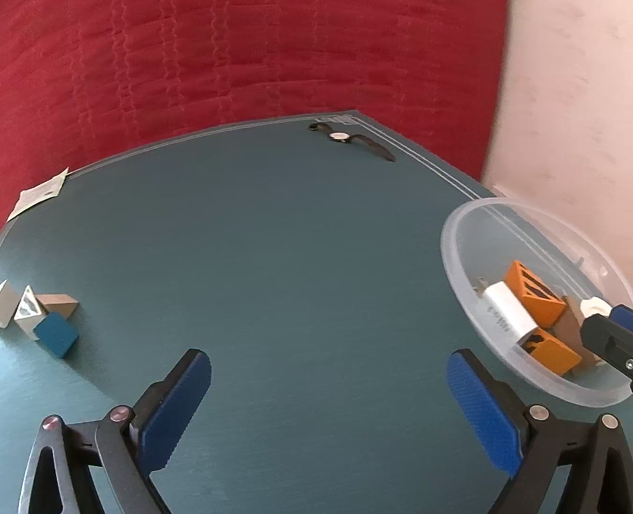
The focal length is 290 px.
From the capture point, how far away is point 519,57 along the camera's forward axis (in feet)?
1.835

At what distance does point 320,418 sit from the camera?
0.458 ft

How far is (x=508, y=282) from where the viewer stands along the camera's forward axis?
0.621ft

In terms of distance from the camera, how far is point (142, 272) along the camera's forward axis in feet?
0.730

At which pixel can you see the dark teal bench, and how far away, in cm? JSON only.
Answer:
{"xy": [282, 265], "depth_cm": 22.9}

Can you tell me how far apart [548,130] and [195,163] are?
34.40 inches

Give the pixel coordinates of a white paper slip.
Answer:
(39,195)

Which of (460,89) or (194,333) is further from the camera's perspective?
(460,89)

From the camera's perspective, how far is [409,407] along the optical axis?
142 mm

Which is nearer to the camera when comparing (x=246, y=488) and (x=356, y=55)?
(x=246, y=488)

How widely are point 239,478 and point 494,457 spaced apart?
119 mm

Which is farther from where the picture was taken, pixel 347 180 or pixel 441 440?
pixel 347 180

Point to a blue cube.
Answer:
(55,336)

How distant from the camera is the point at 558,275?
218mm

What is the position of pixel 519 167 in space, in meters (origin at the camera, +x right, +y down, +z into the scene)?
(0.623, -0.285, 0.712)

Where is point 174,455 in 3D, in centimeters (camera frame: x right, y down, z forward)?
(-7.9, 10.6, 11.7)

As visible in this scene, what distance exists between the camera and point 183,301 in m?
0.200

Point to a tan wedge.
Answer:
[62,303]

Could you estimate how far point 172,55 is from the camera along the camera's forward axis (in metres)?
0.405

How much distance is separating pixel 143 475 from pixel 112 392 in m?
0.139

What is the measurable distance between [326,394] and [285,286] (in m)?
0.088

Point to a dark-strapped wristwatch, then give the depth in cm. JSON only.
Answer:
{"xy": [350, 139], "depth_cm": 42.7}
